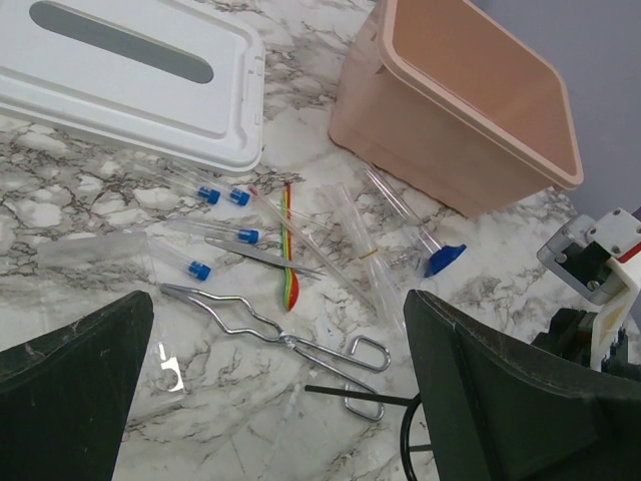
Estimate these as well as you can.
<question>Would the white lid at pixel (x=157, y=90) mostly fit inside a crop of the image's right half?</question>
<answer>no</answer>
<question>Which way should a virtual pan shift the view, right or left, so that the white lid drifts toward the centre?</question>
<answer>left</answer>
